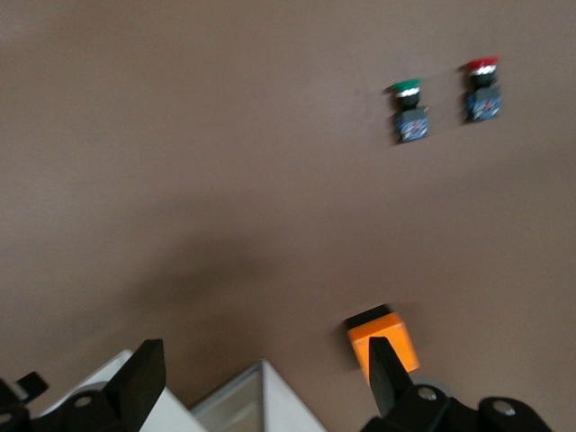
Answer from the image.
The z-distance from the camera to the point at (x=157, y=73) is 461 mm.
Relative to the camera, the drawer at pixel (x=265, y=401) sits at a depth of 446 mm.
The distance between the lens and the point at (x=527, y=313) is 557 mm.
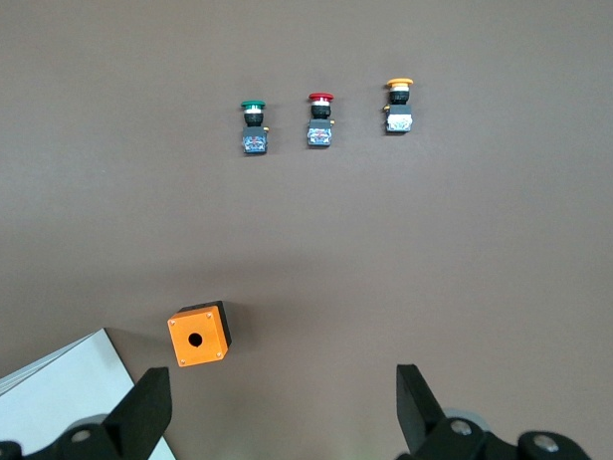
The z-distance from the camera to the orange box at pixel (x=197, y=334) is 604 mm.
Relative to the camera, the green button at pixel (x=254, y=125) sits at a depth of 603 mm.
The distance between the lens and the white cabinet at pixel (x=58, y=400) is 494 mm.
